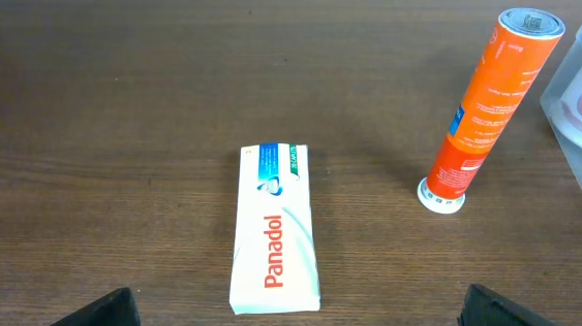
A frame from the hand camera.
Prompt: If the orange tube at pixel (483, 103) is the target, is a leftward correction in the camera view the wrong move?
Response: Yes

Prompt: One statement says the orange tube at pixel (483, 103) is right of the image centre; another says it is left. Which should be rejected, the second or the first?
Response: The second

